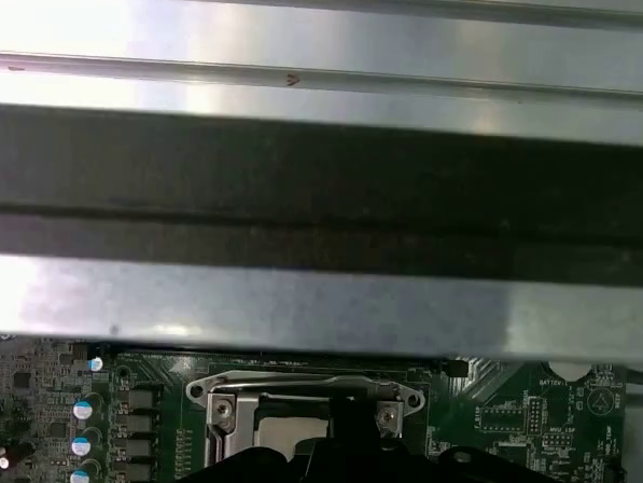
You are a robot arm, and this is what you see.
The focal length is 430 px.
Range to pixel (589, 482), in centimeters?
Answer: Roughly 18.6 cm.
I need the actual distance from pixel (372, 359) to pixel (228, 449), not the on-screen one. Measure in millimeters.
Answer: 71 mm or so.
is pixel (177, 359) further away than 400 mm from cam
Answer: No.
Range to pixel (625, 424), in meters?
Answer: 0.201 m.
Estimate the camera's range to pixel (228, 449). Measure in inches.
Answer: Roughly 6.9 in.
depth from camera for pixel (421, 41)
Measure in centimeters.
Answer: Roughly 21.0 cm from the viewpoint.
